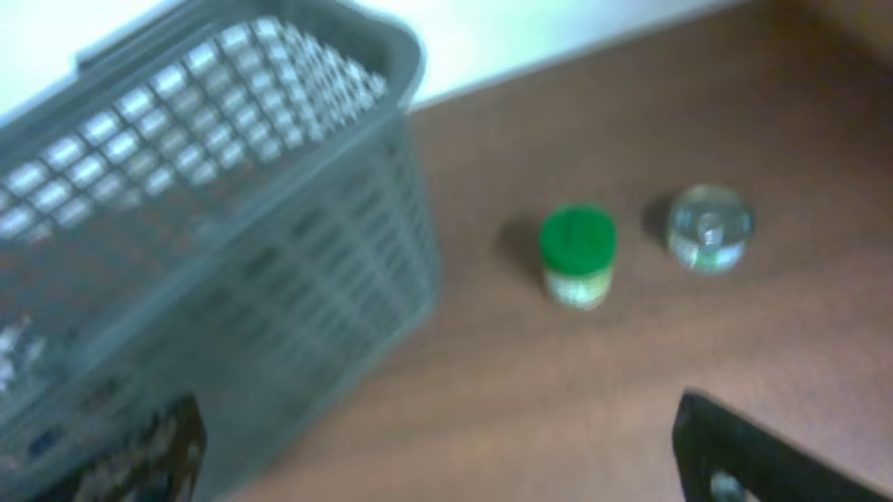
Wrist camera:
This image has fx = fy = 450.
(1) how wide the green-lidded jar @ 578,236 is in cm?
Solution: 6.0
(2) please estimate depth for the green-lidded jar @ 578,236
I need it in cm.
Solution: 40.0
